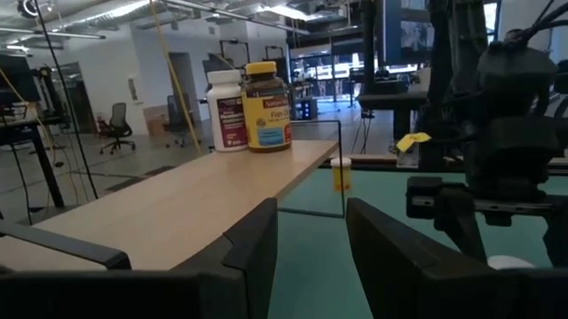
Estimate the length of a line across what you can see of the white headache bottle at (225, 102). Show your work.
Real size ≈ 12.6 cm
Edge pixels: (222, 71), (230, 150)
Size in the image = √((230 − 222)² + (150 − 71)²) = 79 px
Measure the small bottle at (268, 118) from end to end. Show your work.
Real size ≈ 13.3 cm
Edge pixels: (261, 62), (272, 150)
Size in the image = √((272 − 261)² + (150 − 62)²) = 89 px
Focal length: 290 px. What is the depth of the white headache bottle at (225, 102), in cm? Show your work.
Depth = focal length × real size ÷ size in the image = 290 × 12.6 ÷ 79 = 46.3 cm
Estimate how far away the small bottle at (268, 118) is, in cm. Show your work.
Depth = focal length × real size ÷ size in the image = 290 × 13.3 ÷ 89 = 43.3 cm
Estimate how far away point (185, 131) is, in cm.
522.1
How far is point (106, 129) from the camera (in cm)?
500.6
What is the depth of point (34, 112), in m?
2.39
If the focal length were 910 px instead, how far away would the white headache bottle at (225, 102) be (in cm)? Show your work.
Depth = focal length × real size ÷ size in the image = 910 × 12.6 ÷ 79 = 145.1 cm
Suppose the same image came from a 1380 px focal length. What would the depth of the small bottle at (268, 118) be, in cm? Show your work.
Depth = focal length × real size ÷ size in the image = 1380 × 13.3 ÷ 89 = 206.2 cm
